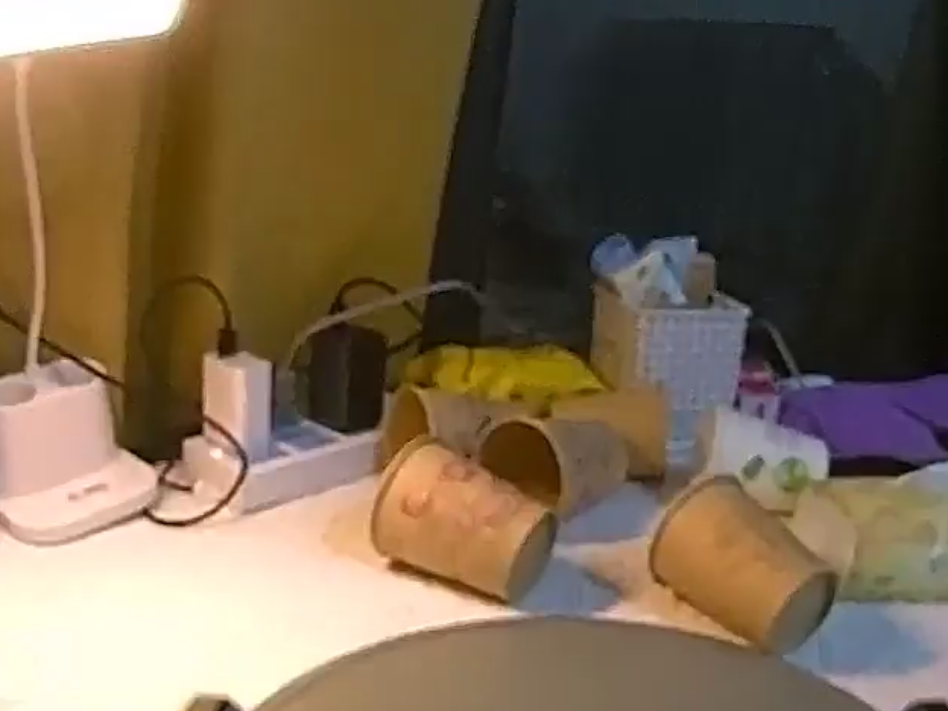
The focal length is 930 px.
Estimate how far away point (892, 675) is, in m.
0.46
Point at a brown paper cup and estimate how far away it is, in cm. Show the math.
Position in the image: (723, 553)
Edges: (670, 508), (813, 630)
Size in pixels = sqrt((813 - 670)**2 + (630 - 508)**2) = 188 px
Real size ~ 9.8 cm
Depth = focal length * real size / size in pixels = 930 * 9.8 / 188 = 48.5 cm
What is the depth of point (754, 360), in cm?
78.1
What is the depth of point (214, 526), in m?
0.53
